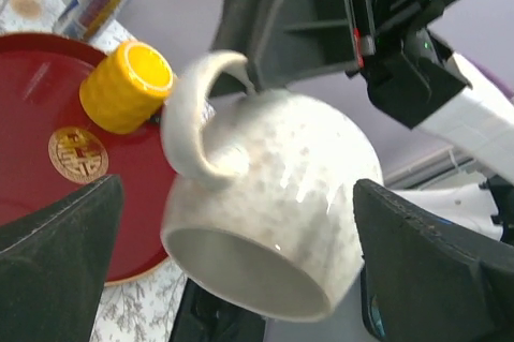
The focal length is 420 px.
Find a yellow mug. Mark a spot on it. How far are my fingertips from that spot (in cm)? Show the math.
Where the fingertips would meet: at (236, 185), depth ≈ 14.9 cm
Yellow mug: at (128, 85), depth ≈ 46.8 cm
Forward = object depth - fingertip depth = 46.8 - 14.9 = 31.9 cm
Right of the fingertips ≈ -12.4 cm
Down from the fingertips ≈ -7.3 cm
Distance = √(forward² + right² + down²) = √(31.9² + (-12.4)² + (-7.3)²) = 35.0 cm
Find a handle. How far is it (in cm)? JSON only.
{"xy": [182, 122], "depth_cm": 14.2}
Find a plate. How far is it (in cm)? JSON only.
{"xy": [14, 144], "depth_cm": 41.9}
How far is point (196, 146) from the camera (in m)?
0.143
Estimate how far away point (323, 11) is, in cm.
21.4
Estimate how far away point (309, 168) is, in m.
0.165
